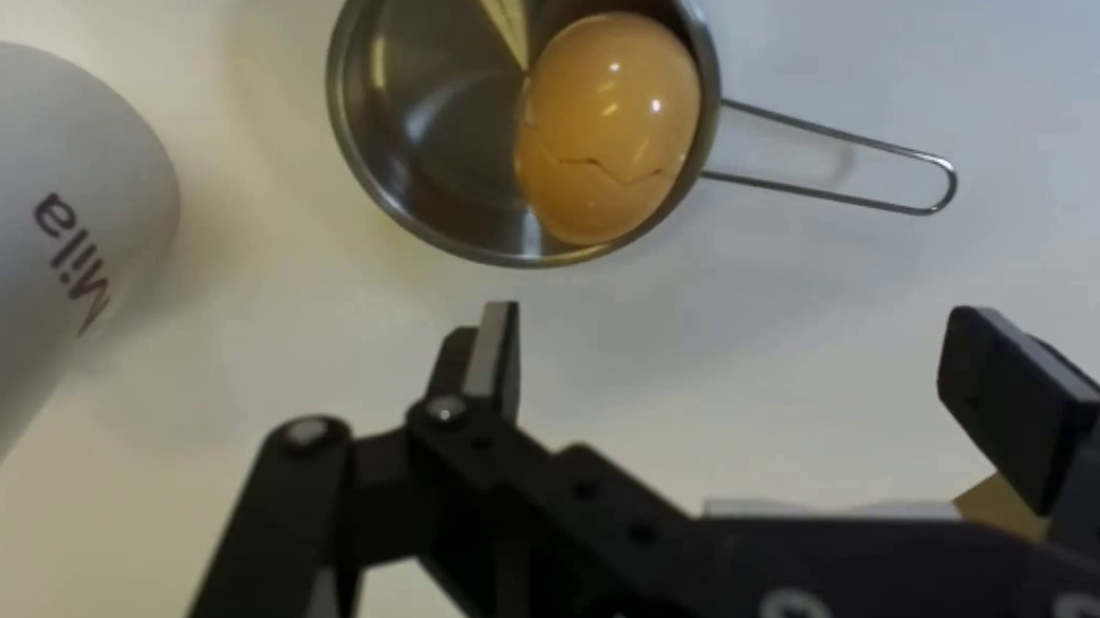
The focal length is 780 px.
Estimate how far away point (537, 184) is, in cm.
19.2
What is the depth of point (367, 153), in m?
0.208
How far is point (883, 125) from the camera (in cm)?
22.0
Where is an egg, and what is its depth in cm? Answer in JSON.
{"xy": [607, 109], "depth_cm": 17.9}
